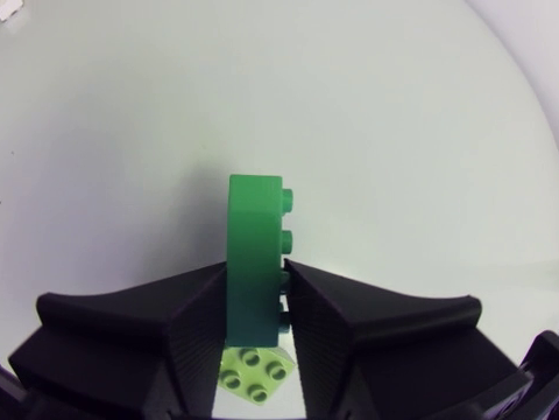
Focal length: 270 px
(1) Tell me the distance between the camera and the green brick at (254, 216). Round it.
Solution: 10 cm
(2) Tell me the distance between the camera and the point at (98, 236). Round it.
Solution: 12 cm
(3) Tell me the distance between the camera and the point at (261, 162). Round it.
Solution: 15 cm
